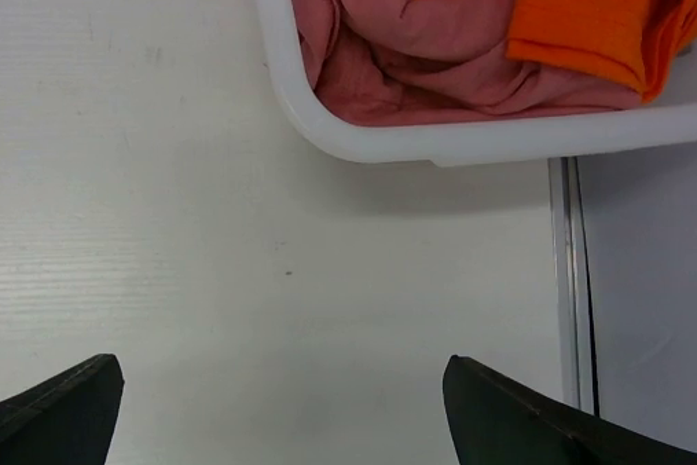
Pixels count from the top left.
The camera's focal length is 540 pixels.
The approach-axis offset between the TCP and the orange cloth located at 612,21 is 15.5 cm.
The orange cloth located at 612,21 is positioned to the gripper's right.
